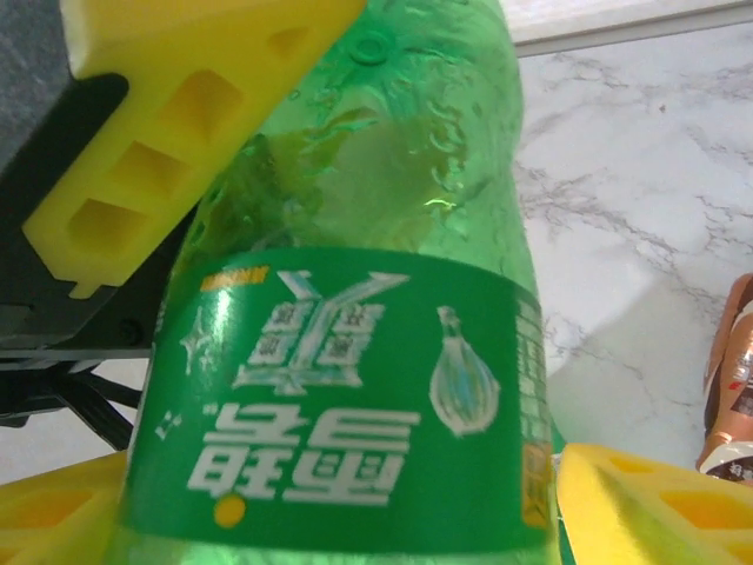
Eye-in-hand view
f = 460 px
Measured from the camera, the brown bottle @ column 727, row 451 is 287 mm away.
